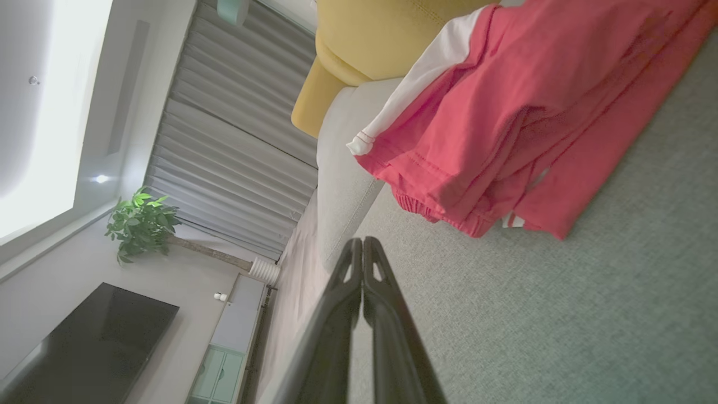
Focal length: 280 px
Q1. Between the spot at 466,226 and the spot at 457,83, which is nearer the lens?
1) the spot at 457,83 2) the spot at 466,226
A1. 2

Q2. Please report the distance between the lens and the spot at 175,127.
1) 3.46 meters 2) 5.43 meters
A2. 1

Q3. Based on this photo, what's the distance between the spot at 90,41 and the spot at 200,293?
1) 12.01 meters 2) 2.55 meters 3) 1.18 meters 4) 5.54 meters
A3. 2

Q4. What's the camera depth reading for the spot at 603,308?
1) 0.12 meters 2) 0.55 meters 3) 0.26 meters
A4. 1

